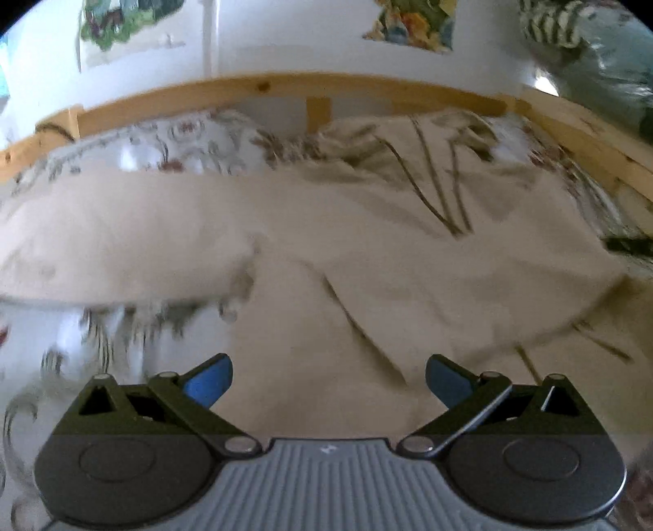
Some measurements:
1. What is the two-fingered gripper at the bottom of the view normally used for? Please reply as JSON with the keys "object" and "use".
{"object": "two-fingered gripper", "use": "grasping, holding and moving objects"}
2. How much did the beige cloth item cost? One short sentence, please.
I can't tell its price from the photo.
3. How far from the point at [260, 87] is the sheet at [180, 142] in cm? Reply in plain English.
I get 20.7 centimetres.
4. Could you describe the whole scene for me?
A rumpled beige piece of clothing or fabric is spread over a patterned, light-coloured cloth, with a curved wooden edge running behind it. Colourful pictures are visible on the pale surface at the top, and a dark two-fingered gripper with blue pads reaches in from the bottom.
